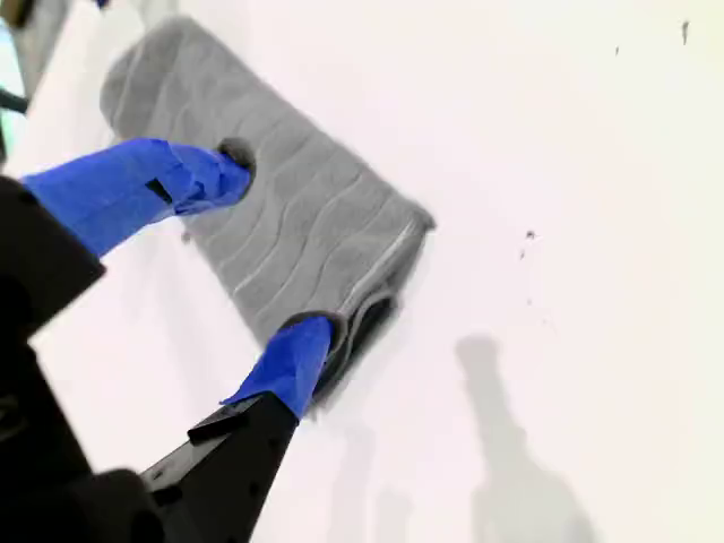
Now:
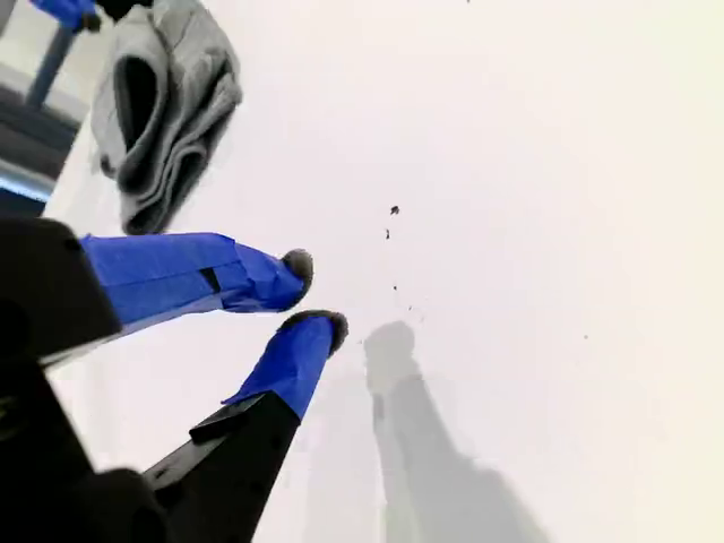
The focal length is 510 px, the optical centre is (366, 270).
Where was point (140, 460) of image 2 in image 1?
hidden
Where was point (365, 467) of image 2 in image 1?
[505, 439]
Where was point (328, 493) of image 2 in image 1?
[468, 450]
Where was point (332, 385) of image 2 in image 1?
[471, 372]
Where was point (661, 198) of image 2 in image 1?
out of view
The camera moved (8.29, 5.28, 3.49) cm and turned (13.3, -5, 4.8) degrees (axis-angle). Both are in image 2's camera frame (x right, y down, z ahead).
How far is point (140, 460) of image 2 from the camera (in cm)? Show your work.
Same point in image 1: hidden, so can't triangulate
Depth ≈ 26.7 cm
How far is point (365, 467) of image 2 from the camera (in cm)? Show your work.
Same point in image 1: (505, 439)
Lens distortion: small
Without the rotation = (505, 439) rotated by (-13.3, 5, -4.8) degrees = (595, 575)
Disparity in x = 595 − 365 = 230 px
Pixels from centre = 595 − 366 = 229 px
Depth = (focal length × move right − pixels from centre × move ahead) ÷ disparity = (510 × 8.29 − 229 × 3.49) ÷ 230 = (4227.9 − 799.21) ÷ 230 = 3428.69 ÷ 230 = 14.9 cm
